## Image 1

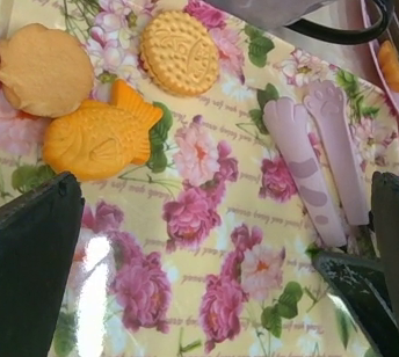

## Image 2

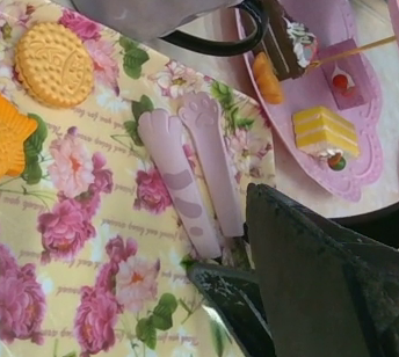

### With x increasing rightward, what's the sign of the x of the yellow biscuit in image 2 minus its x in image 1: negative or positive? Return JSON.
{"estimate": "negative"}

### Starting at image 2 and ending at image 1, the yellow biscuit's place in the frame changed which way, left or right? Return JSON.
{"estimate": "right"}

